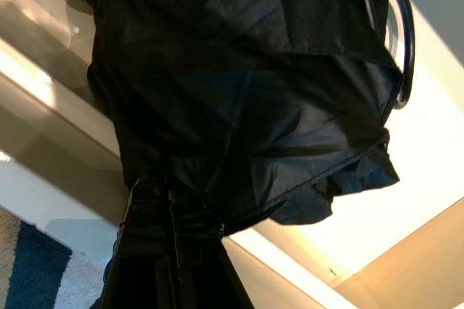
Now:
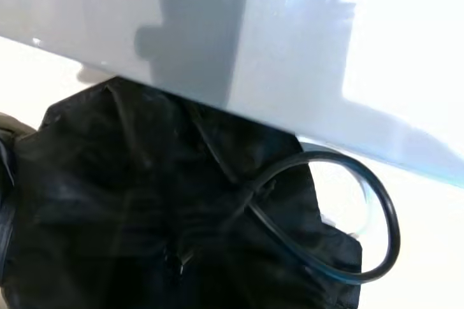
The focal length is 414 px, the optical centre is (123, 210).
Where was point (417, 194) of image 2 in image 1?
[429, 66]
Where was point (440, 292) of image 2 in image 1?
[400, 162]
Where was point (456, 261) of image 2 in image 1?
[423, 138]
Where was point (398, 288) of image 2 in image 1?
hidden
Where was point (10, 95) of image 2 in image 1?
out of view
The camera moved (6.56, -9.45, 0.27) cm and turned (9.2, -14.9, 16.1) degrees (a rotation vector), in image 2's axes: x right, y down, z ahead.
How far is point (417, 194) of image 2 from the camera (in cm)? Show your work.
In image 1: (429, 66)
Lens distortion: too large to triangulate
Estimated depth ~ 19.7 cm
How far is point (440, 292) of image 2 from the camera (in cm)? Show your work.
In image 1: (400, 162)
Lens distortion: too large to triangulate
Estimated depth ~ 21.8 cm
